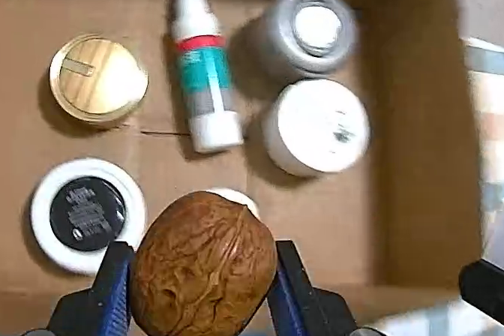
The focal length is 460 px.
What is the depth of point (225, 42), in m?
0.359
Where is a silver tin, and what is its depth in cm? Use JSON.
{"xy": [304, 32], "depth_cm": 31.2}
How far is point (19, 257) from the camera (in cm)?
29.5
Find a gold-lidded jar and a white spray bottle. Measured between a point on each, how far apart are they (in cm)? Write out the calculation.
Gold-lidded jar: pixel (99, 82), depth: about 30.2 cm
White spray bottle: pixel (204, 66), depth: about 32.3 cm
Offset across the image: about 7.2 cm
Depth offset = 32.3 - 30.2 = 2.1 cm
Total distance = sqrt(offset across the image^2 + depth offset^2) = sqrt(7.2^2 + 2.1^2) = 7.5 cm
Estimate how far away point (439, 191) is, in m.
0.300
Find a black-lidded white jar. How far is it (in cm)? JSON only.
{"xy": [88, 214], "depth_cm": 28.4}
